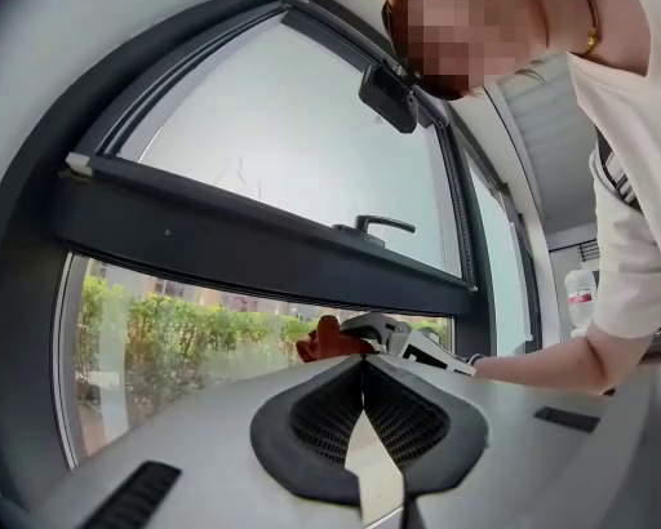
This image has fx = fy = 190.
Tell me the distance between the camera and pixel 429,114.
A: 65.9 centimeters
B: 34.9 centimeters
A
Does pixel 367,261 lie farther from the camera than pixel 309,227?
A: No
B: Yes
B
Please estimate how far pixel 456,161 lies from pixel 338,287.
A: 75.5 centimeters
B: 158.2 centimeters
A
the depth at pixel 456,161?
A: 62.9 centimeters
B: 36.9 centimeters
A
